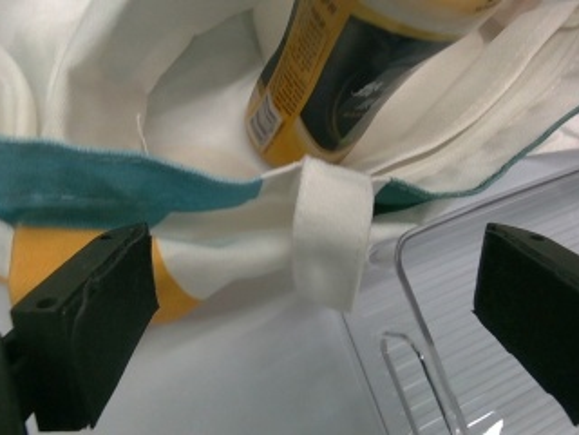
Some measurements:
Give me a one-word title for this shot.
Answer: Gripper
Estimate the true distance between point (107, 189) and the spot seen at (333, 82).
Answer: Approximately 8.6 centimeters.
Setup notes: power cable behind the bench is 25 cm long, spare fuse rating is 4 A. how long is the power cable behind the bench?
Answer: 25 cm
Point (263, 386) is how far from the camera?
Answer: Approximately 19.0 centimeters.
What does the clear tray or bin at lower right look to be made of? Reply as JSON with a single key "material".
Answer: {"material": "plastic"}
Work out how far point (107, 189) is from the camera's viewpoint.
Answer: Approximately 11.6 centimeters.
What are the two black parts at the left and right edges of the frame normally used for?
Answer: They're gripper fingers, used to grasp and hold objects.
